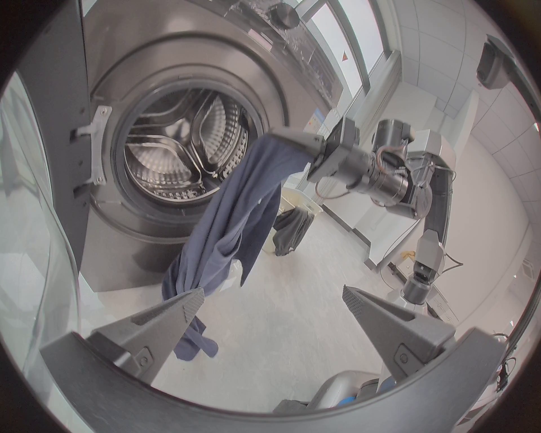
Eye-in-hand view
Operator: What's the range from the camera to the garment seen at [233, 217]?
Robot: ~19.5 centimeters
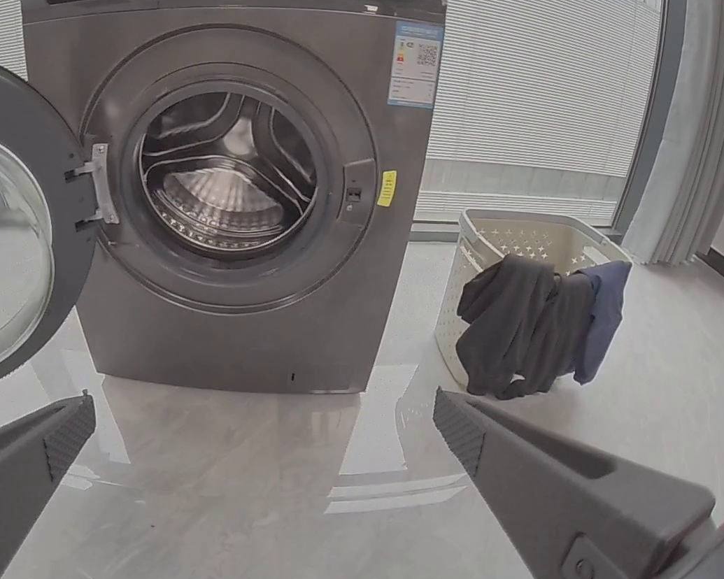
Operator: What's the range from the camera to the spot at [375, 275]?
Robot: ~62.0 centimeters
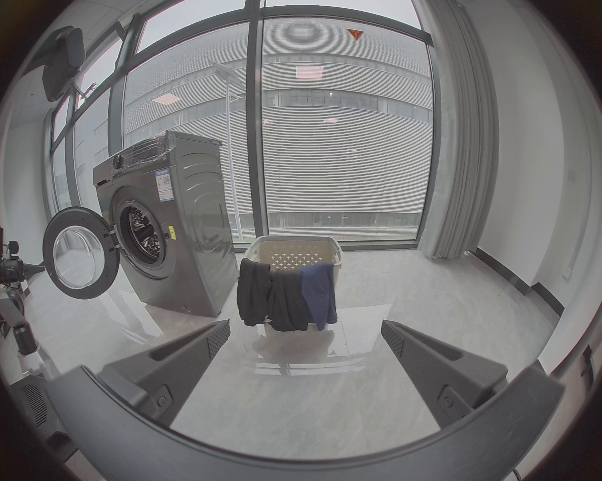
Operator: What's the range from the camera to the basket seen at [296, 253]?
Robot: ~81.6 centimeters
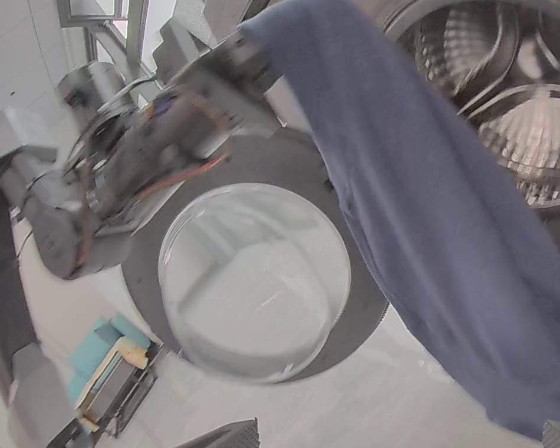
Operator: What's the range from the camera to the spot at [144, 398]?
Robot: ~257.3 centimeters
